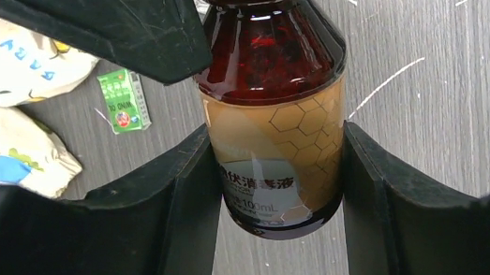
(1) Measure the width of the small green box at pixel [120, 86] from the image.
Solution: That'd be about 3.5 cm.
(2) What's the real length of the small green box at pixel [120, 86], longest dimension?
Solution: It's about 5.6 cm long.
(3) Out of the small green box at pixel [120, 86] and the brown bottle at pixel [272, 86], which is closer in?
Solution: The brown bottle.
